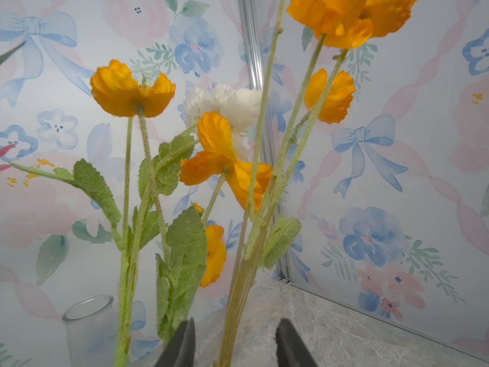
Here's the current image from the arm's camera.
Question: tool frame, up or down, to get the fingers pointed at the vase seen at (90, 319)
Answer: down

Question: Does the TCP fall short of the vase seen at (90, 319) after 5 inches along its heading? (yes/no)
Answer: yes

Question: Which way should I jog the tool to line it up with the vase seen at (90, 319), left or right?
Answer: left

